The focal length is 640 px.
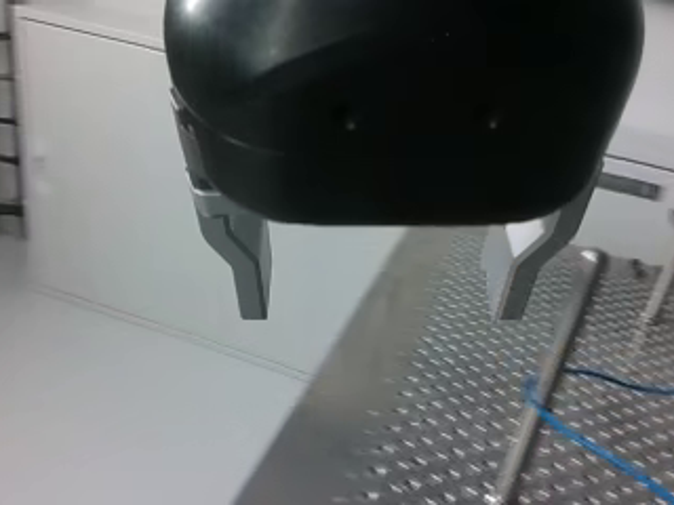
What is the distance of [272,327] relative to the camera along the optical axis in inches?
59.83

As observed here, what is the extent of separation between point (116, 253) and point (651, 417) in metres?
1.356

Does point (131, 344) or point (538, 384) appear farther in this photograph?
point (131, 344)

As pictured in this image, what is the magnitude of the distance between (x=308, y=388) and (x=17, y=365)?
1217 millimetres

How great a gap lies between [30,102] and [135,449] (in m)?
0.823

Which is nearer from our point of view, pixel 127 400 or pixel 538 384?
pixel 538 384

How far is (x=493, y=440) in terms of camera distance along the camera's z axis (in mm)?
403

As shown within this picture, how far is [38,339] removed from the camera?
1.508 m

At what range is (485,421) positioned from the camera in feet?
1.377

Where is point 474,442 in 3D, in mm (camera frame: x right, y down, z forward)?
(86, 120, 399)

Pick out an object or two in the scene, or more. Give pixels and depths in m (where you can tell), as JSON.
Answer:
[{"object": "cable", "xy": [601, 451]}, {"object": "upright post", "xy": [557, 354], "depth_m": 0.307}]

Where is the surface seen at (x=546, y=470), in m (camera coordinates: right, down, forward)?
(0.127, 0.133, 0.387)

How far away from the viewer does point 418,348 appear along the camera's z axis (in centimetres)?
48.8

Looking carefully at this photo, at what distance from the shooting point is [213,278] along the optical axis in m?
1.514

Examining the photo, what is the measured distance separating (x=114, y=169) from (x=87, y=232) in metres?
0.203

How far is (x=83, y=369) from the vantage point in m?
1.441

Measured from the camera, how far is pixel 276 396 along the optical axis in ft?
4.845

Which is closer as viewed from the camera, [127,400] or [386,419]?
[386,419]
